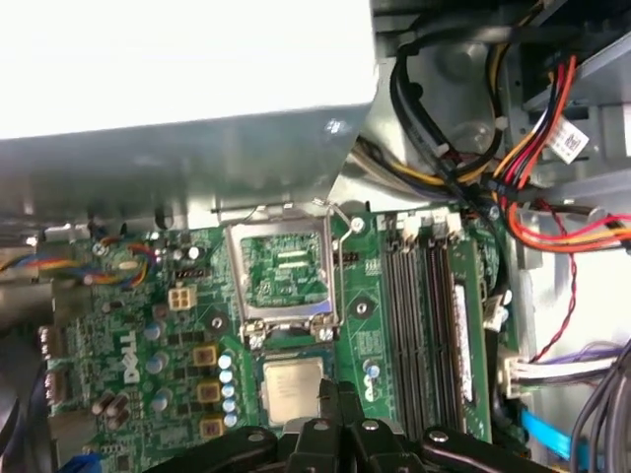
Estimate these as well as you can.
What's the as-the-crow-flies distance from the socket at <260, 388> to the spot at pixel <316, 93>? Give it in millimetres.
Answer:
171 mm.
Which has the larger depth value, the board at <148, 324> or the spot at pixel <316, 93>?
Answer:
The board at <148, 324>.
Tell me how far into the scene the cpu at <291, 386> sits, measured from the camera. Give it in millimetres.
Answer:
198 mm.
